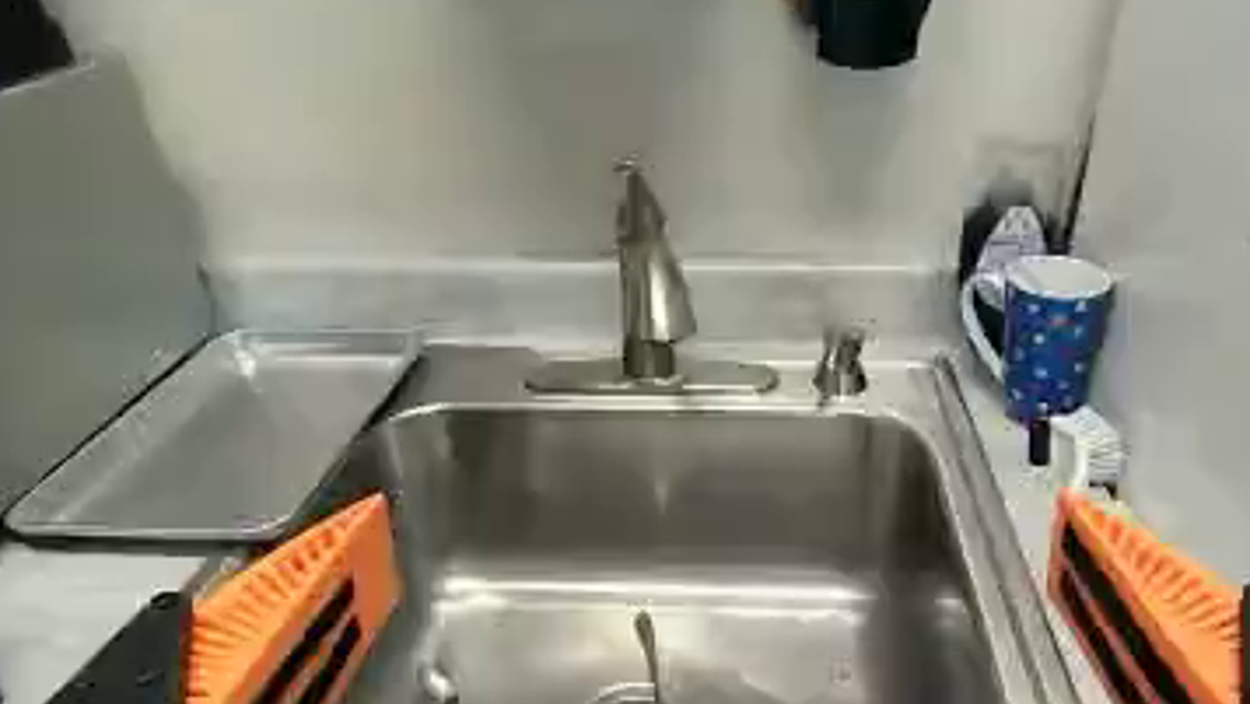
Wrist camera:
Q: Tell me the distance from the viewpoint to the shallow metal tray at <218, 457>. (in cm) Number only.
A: 76.1
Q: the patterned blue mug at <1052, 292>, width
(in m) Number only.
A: 0.120
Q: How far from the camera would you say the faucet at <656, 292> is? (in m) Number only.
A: 0.625
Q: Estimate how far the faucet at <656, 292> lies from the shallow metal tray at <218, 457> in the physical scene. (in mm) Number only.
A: 454
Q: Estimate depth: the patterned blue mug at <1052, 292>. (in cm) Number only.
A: 70.9
